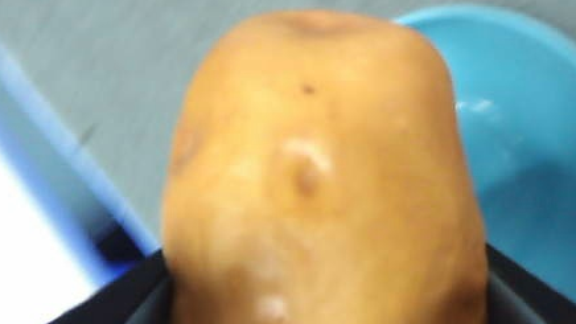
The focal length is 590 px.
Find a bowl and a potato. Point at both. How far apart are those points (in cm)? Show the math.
Bowl: pixel (556, 162), depth ≈ 23.9 cm
Potato: pixel (321, 233), depth ≈ 8.6 cm
Difference in the image plane ≈ 9.1 cm
Depth difference = 23.9 - 8.6 = 15.3 cm
Straight-line distance = √(difference in the image plane² + depth difference²) = √(9.1² + 15.3²) = 17.8 cm
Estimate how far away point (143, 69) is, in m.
0.272
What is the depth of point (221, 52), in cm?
10.7
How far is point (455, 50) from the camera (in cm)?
22.9
